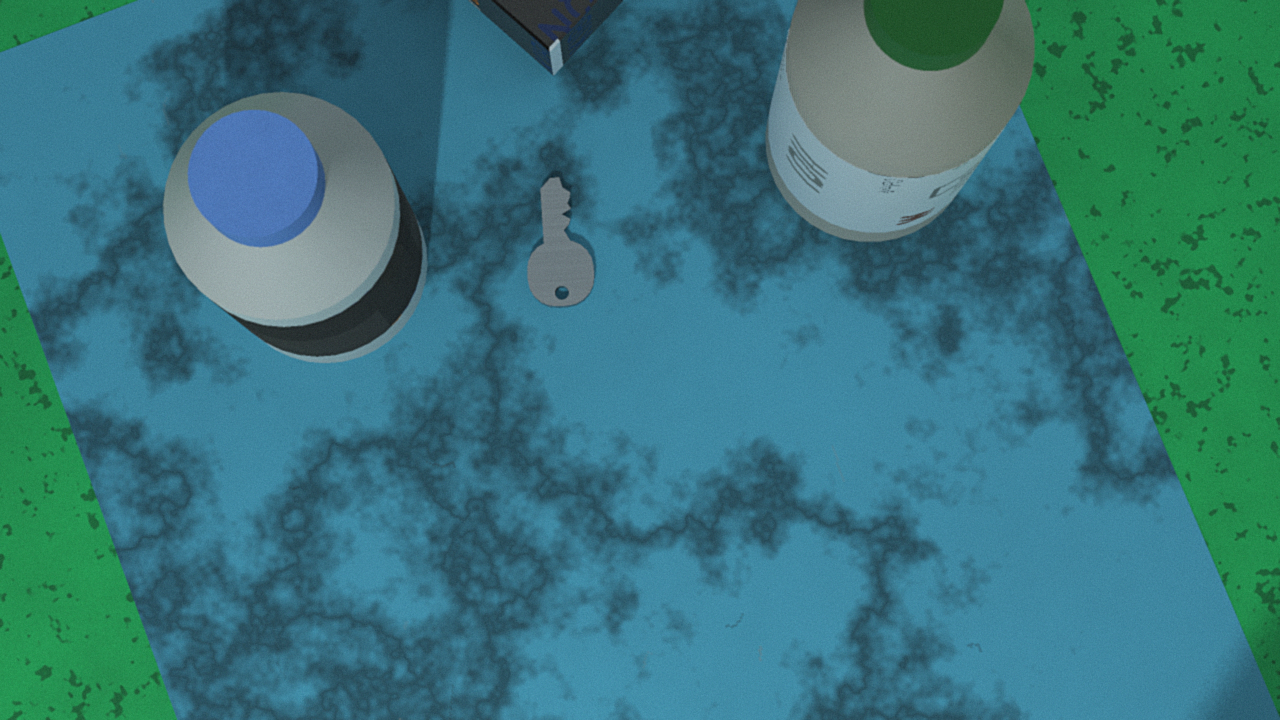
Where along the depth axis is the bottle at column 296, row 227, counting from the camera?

51.7 centimetres

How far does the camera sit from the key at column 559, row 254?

63.3 centimetres

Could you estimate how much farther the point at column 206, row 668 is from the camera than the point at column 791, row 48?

8.4 centimetres

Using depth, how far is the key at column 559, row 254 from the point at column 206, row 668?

15.2 centimetres

